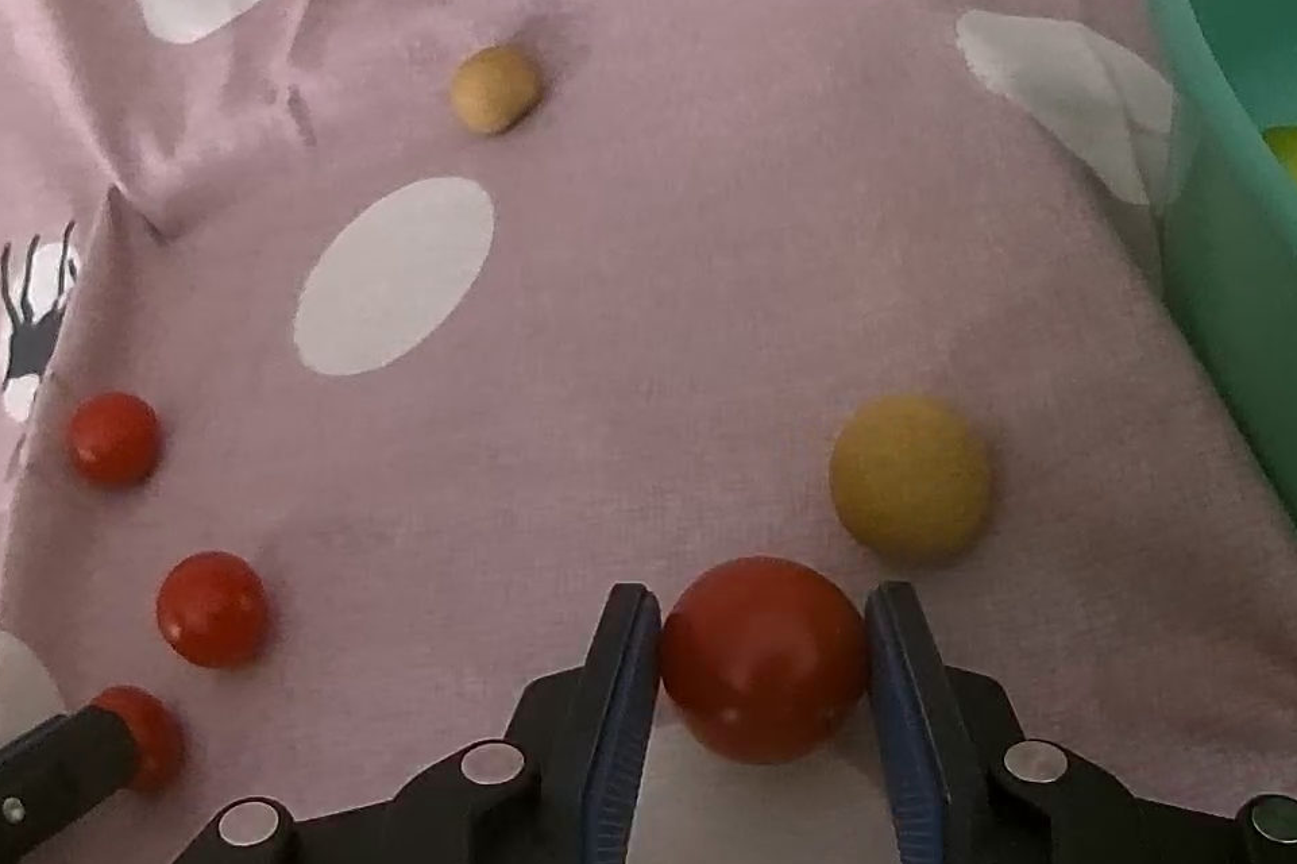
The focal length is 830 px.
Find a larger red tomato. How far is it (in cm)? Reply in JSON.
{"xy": [765, 656], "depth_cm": 10.6}
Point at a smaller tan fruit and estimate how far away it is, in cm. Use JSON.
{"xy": [495, 89], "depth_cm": 22.8}
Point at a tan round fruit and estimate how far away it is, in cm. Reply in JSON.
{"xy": [910, 477], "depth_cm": 12.9}
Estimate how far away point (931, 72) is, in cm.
16.6
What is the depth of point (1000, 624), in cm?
12.7
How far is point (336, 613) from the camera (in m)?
0.16
